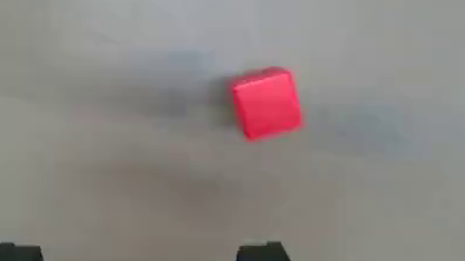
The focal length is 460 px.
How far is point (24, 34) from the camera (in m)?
0.470
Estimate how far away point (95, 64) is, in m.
0.473
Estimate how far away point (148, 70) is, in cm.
47.3
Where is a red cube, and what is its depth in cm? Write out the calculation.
Location: (266, 100)
Edges: (236, 110), (296, 95)
Apparent span = √((296 − 236)² + (110 − 95)²) = 62 px
Real span ≈ 5.0 cm
Depth = focal length × real span / apparent span = 460 × 5.0 / 62 = 37.1 cm
